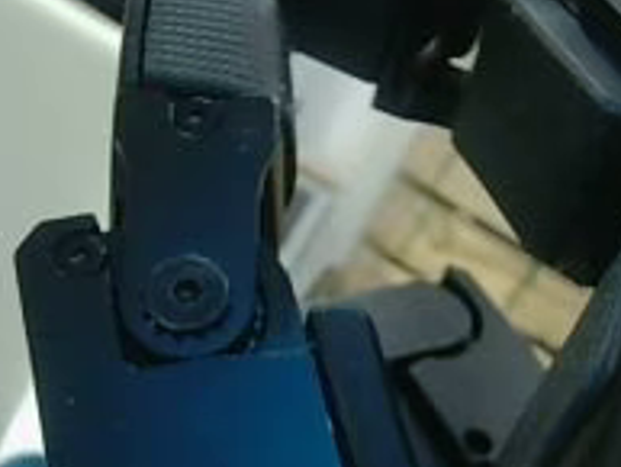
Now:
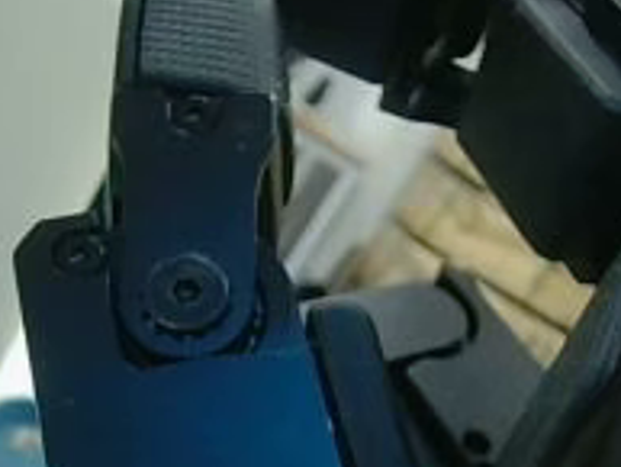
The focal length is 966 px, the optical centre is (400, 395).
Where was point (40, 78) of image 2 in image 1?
[48, 144]
